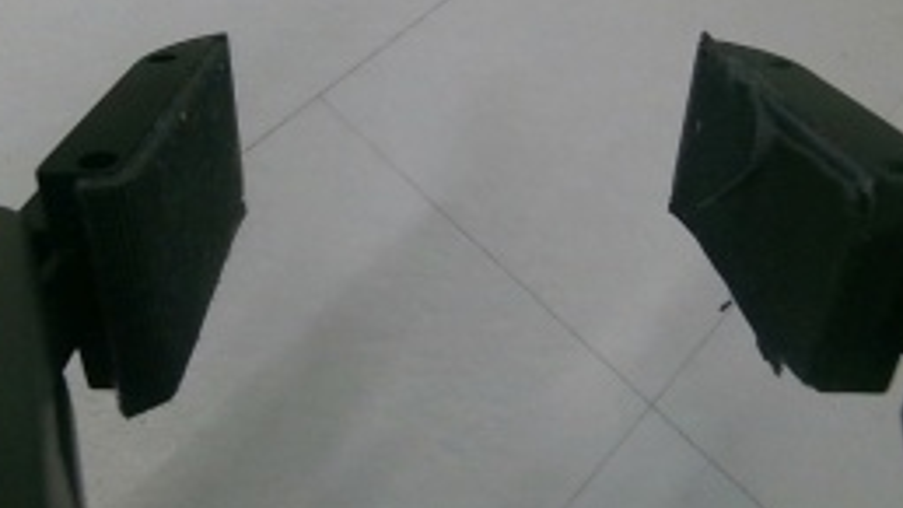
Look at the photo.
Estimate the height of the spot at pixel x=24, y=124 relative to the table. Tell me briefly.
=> It's 0.0 centimetres up.
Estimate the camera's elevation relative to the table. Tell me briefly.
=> The camera is at 14.0 centimetres.
